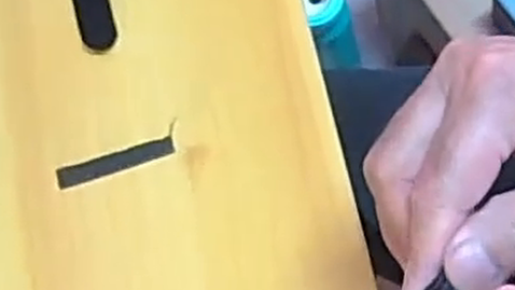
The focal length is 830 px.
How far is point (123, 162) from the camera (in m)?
0.426
